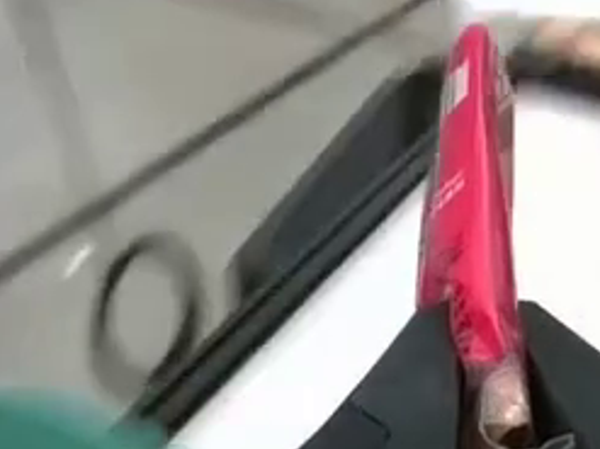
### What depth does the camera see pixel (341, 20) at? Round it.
The camera is 312cm from pixel (341, 20).

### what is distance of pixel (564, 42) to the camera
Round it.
Approximately 80cm.

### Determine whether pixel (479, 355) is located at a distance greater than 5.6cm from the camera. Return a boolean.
true

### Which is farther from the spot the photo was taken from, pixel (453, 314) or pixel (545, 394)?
Pixel (453, 314) is deeper.

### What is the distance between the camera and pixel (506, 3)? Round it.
Roughly 153cm.

